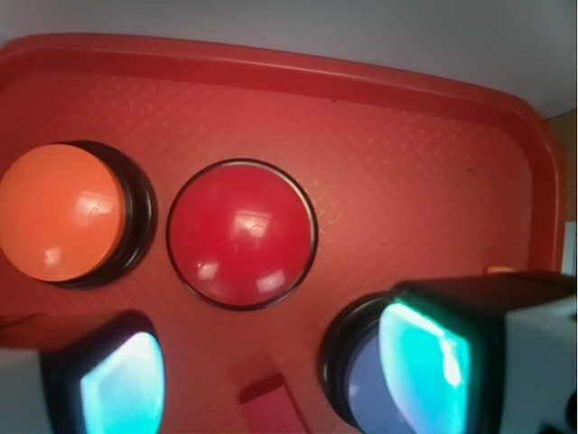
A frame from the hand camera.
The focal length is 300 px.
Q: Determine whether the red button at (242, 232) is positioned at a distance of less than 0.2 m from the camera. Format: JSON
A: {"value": true}
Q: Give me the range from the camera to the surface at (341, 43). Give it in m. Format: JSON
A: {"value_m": 0.173}
